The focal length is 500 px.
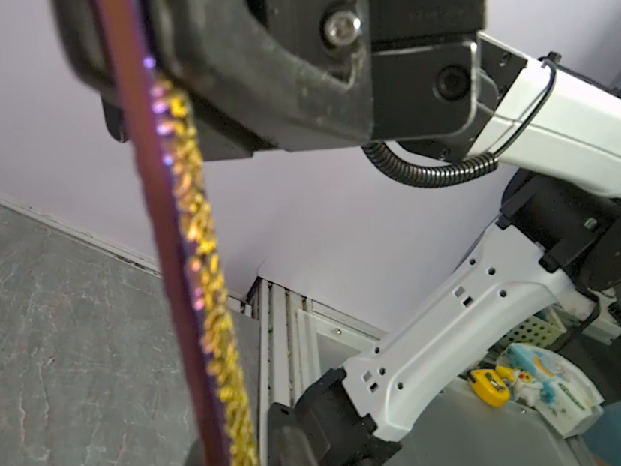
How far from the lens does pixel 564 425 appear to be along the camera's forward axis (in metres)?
0.903

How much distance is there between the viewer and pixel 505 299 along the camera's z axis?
43.4 centimetres

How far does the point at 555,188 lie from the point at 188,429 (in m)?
0.404

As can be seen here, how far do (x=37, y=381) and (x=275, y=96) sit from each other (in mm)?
508

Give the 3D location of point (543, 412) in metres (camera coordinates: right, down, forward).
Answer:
(0.364, 0.262, 0.909)

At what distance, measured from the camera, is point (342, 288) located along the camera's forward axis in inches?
32.71

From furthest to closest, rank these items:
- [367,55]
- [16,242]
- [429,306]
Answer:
[16,242] > [429,306] > [367,55]

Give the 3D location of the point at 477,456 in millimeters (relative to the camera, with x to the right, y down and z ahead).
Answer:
(217, 276, 757)

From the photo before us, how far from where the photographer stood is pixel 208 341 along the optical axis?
6.3cm

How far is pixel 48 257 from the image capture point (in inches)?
23.63

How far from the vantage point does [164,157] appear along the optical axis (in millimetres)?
52

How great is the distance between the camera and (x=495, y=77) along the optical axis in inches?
10.14

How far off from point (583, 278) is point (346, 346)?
16.36 inches

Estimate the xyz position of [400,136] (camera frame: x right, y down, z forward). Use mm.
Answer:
(20, -21, 120)

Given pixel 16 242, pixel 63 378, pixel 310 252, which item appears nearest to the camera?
pixel 63 378

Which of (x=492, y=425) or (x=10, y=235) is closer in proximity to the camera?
(x=10, y=235)

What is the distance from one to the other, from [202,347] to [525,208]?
0.421 metres

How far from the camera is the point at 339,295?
0.837 metres

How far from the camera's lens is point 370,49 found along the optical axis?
0.120 m

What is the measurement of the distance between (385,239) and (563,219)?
0.381 metres

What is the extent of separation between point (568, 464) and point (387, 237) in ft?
1.358

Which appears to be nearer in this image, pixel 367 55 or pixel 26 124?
pixel 367 55

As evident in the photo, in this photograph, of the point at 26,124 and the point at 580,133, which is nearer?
the point at 580,133
